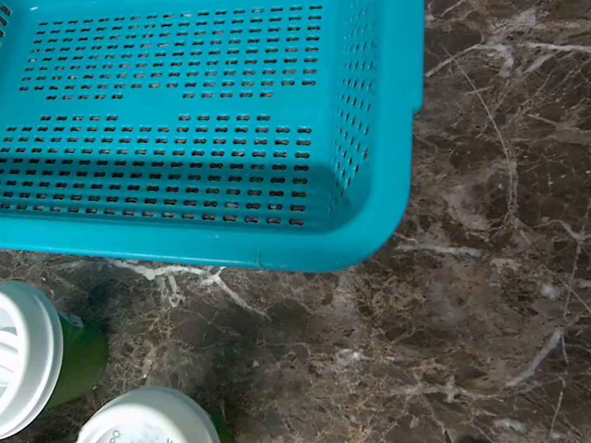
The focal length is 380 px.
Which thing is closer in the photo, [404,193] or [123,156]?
[404,193]

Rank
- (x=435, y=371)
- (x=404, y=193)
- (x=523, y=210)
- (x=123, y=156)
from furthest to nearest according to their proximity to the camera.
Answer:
(x=123, y=156)
(x=523, y=210)
(x=435, y=371)
(x=404, y=193)

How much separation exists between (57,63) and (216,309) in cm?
24.5

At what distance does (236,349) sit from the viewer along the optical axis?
0.235 metres

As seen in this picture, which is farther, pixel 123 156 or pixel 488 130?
pixel 123 156

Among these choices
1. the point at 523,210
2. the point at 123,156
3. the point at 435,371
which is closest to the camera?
the point at 435,371

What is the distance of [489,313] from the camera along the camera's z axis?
0.747ft

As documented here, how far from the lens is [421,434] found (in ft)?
0.695

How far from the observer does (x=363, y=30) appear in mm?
203

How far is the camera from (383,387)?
0.221m

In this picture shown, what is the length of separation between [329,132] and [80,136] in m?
0.193

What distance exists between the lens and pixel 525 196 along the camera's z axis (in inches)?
9.69

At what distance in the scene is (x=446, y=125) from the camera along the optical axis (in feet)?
0.870

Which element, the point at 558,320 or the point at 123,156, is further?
the point at 123,156

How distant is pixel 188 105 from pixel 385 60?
17.6cm

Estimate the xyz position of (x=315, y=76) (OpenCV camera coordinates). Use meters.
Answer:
(0.013, -0.098, 0.284)

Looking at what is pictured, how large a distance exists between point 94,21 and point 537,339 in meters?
0.394

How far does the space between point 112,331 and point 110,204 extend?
8.5 cm

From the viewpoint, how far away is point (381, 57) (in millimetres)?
161

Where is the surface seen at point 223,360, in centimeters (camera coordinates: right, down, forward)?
(-4.6, 8.2, 23.4)

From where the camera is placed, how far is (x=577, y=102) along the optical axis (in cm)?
26.1

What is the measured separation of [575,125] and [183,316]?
0.273 meters

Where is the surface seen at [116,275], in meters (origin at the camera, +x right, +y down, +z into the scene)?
(-0.127, 0.036, 0.257)
